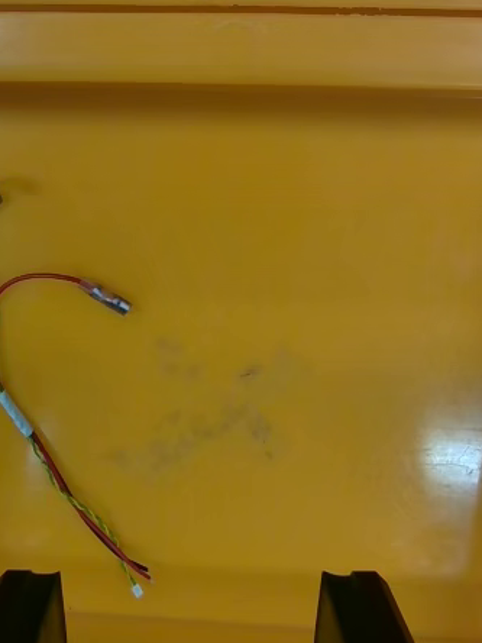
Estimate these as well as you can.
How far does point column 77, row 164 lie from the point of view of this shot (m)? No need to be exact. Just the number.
0.20
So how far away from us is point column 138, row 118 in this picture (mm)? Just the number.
195
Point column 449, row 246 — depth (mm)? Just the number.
218
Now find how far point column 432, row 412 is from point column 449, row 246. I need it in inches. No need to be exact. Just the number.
3
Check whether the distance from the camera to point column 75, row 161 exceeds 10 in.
No.
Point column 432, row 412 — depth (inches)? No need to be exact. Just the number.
10
